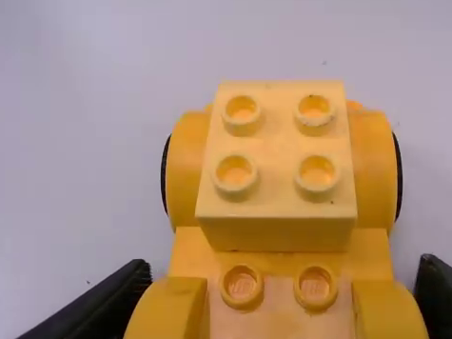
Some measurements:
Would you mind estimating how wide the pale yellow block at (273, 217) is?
Just about 3.1 cm.
